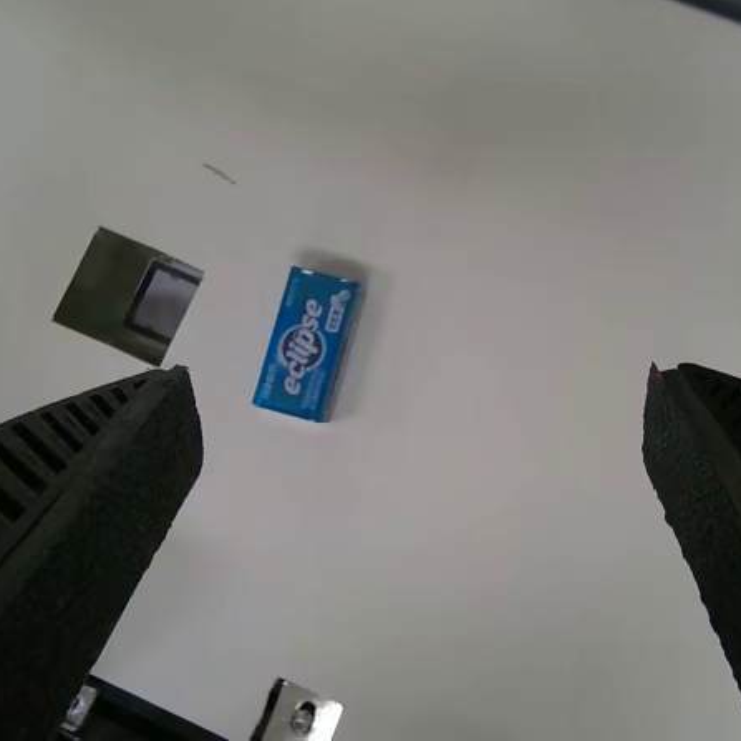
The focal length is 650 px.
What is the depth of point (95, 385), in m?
0.37
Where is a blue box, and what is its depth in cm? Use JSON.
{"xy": [307, 343], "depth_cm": 34.2}
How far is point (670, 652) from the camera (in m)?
0.34
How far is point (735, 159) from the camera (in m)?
0.37
